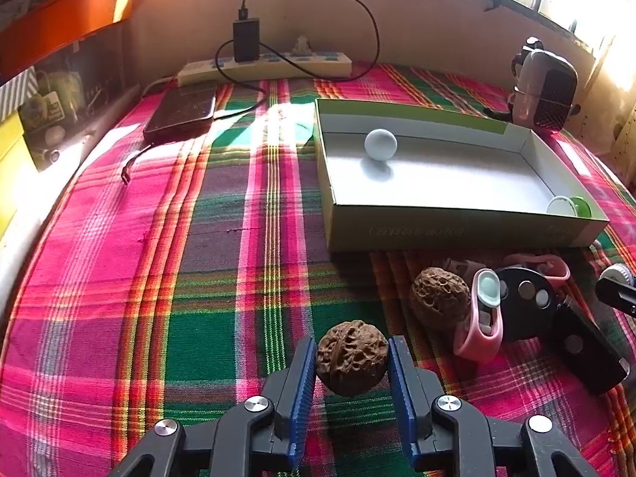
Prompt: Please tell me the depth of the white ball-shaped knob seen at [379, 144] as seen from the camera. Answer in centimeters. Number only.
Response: 22.7

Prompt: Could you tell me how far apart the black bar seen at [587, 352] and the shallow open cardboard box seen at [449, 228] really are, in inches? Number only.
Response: 4.5

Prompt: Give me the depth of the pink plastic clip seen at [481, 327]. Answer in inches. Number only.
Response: 5.4

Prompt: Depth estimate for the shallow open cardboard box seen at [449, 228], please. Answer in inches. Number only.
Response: 6.7

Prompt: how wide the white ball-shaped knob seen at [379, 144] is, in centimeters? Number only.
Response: 2.7

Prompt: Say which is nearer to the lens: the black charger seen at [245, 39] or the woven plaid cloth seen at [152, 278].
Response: woven plaid cloth

